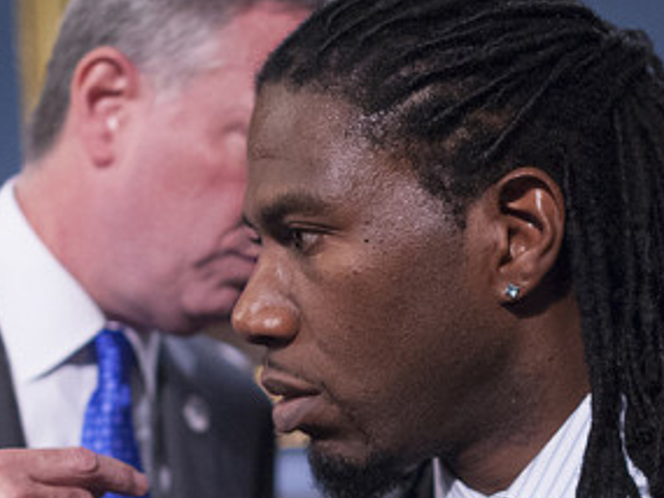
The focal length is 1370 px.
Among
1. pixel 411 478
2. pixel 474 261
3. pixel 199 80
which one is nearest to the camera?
pixel 474 261

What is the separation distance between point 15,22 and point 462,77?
163 inches

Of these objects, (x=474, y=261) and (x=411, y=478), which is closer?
(x=474, y=261)

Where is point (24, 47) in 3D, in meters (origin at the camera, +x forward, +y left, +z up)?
(4.92, 1.08, 0.70)

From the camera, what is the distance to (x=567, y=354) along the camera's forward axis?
1.31 metres

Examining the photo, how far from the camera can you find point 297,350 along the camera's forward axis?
4.23 ft

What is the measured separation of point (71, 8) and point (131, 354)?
0.51 metres

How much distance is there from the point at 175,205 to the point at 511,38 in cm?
63

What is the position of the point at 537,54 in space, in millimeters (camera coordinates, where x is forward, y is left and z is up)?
(1305, -191, 180)

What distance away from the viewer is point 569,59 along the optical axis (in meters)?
1.31

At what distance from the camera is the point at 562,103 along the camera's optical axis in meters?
1.31

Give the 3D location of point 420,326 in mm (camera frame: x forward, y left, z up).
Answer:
(1252, -81, -71)

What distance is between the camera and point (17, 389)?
173cm

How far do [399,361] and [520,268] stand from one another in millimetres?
140

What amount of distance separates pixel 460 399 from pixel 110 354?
0.66 m

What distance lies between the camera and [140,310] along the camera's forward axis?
1.81 meters

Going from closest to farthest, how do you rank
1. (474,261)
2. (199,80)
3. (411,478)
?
(474,261), (411,478), (199,80)

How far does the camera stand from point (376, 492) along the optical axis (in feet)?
4.38

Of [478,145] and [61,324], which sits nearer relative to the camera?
[478,145]

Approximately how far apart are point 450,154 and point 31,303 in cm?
72

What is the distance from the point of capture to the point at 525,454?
1.31 metres

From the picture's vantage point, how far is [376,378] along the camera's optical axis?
126 cm

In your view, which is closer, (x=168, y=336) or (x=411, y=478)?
(x=411, y=478)
